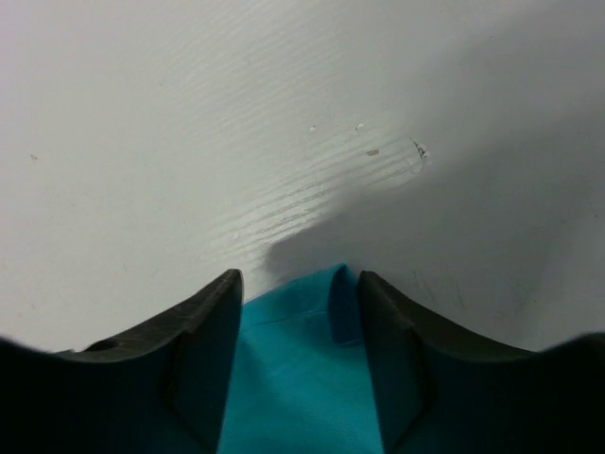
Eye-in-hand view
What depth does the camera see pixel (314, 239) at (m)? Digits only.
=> 0.154
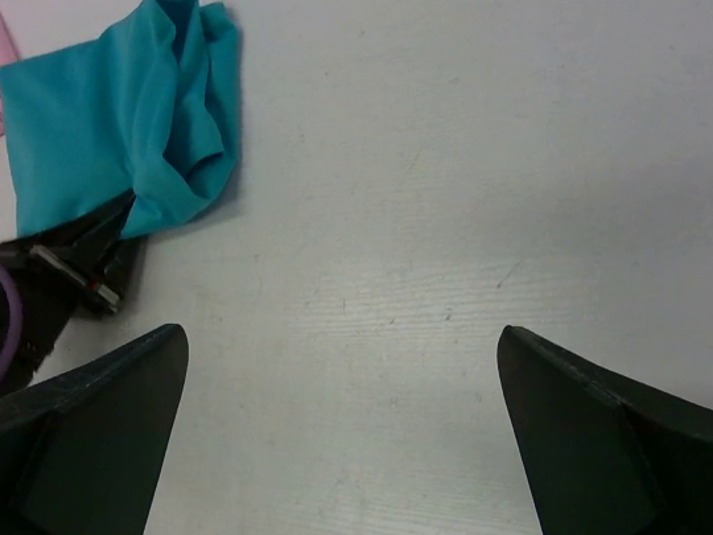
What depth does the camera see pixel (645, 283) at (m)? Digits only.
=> 0.289
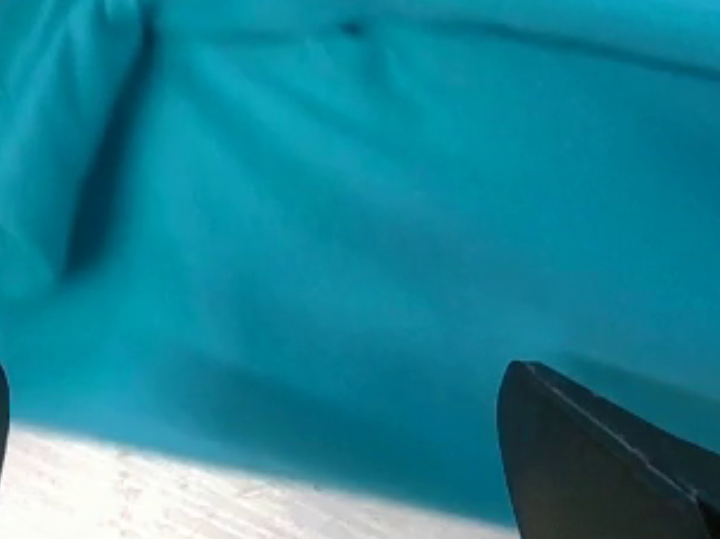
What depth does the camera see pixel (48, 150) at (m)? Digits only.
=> 0.205
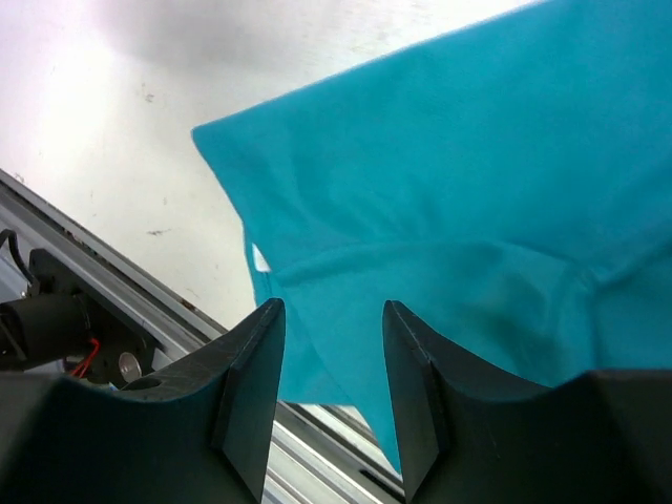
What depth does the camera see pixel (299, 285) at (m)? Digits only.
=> 0.254
